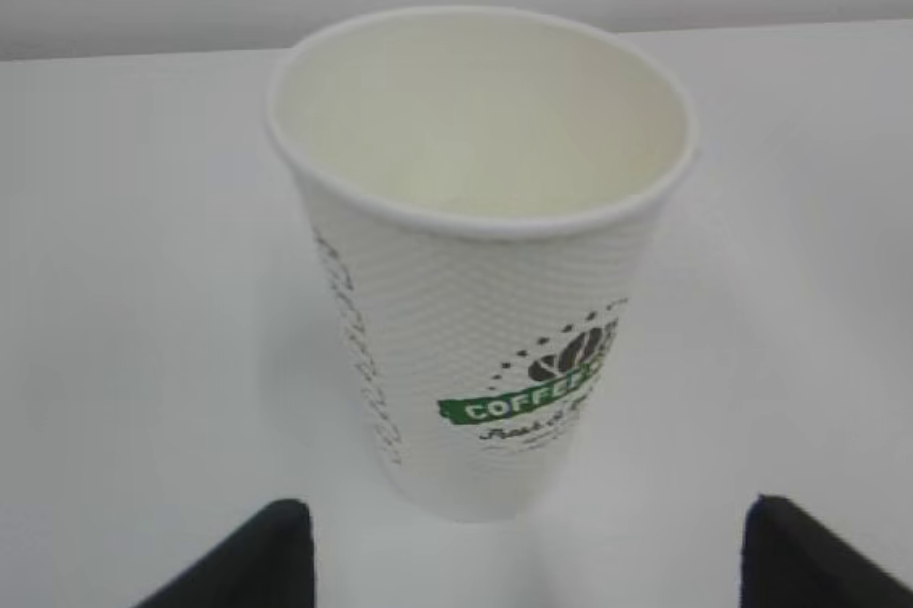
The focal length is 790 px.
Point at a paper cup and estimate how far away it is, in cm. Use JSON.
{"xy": [485, 156], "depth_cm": 21.3}
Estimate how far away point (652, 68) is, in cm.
17.5
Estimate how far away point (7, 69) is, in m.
0.388
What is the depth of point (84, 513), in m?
0.220
